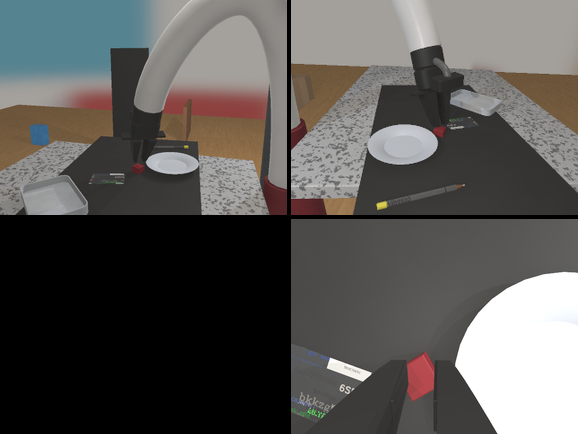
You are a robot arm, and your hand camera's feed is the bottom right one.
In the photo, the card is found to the left of the gripper.
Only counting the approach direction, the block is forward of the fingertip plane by 1.0 cm.
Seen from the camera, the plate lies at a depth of 12.2 cm.
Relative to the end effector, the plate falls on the right.
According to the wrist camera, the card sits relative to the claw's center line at 2.9 cm down.
